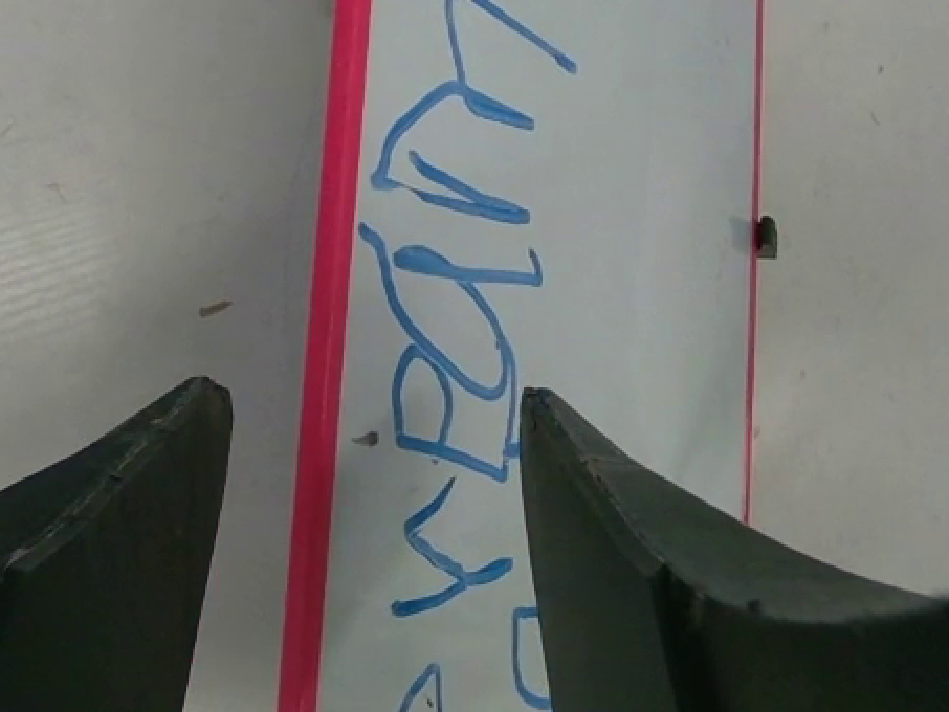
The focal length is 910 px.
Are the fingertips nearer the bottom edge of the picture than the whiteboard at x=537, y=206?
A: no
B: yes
B
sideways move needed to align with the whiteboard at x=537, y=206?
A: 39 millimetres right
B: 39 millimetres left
A
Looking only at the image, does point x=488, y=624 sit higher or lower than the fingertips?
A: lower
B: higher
A
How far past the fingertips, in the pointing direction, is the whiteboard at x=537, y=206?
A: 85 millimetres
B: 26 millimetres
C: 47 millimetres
A
